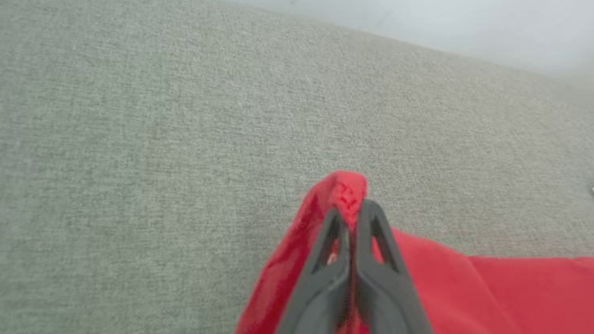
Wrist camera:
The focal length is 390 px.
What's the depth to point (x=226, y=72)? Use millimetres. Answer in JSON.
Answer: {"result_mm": 212}
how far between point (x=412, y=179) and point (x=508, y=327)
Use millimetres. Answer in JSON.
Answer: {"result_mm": 85}
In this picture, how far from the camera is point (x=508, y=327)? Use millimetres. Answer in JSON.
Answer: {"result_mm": 149}
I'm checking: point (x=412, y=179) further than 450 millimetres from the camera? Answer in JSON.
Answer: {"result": false}
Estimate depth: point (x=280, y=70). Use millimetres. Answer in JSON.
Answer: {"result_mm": 229}
